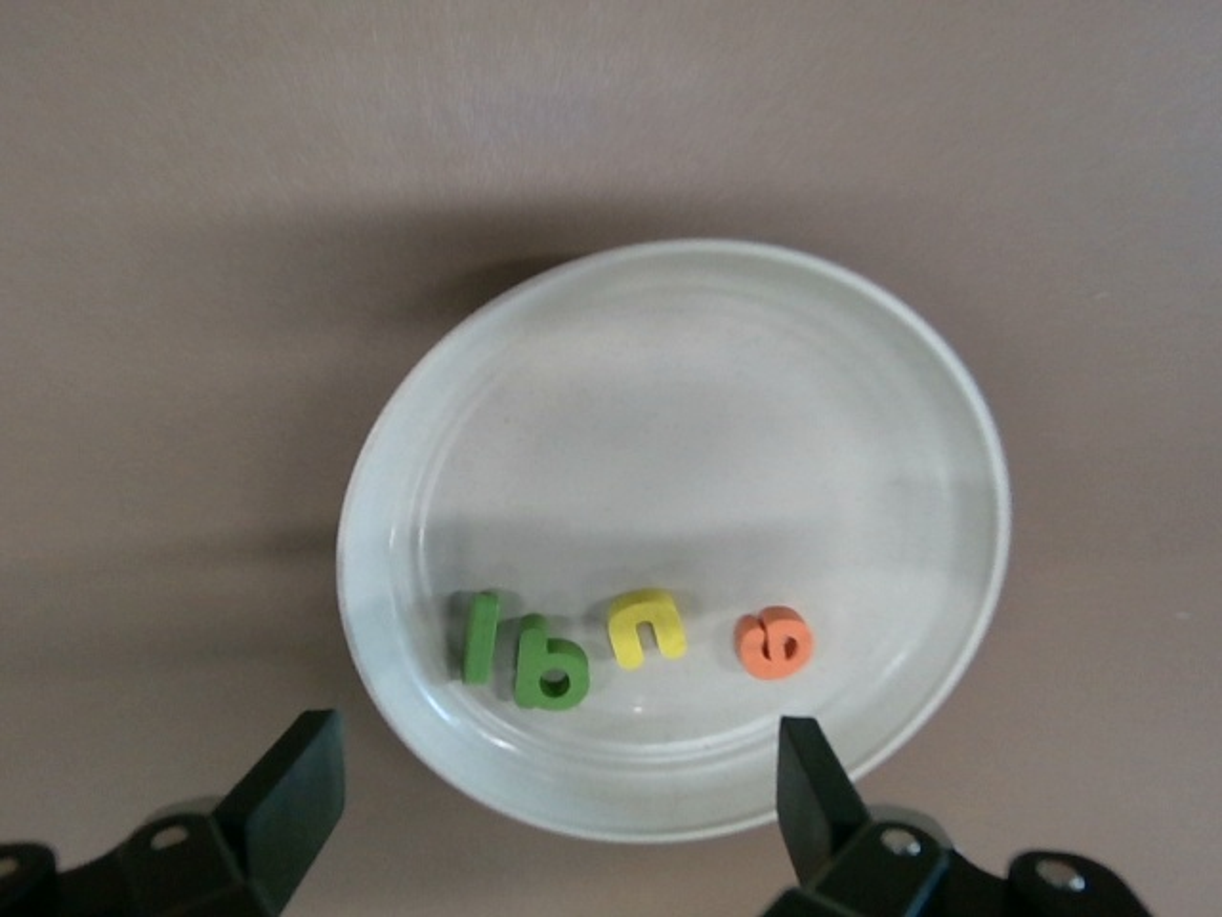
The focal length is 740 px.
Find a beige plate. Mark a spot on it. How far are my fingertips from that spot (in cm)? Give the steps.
Where the fingertips would meet: pixel (567, 730), depth ≈ 16.4 cm
Beige plate: pixel (667, 383), depth ≈ 21.9 cm
Ahead = object depth − fingertip depth = 21.9 − 16.4 = 5.5 cm
Right of the fingertips ≈ 2.6 cm
Down from the fingertips ≈ -8.3 cm
Straight-line distance = √(ahead² + right² + down²) = √(5.5² + 2.6² + (-8.3)²) = 10.3 cm
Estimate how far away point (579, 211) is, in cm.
20.4
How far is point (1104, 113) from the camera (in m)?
0.207
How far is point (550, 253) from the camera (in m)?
0.208
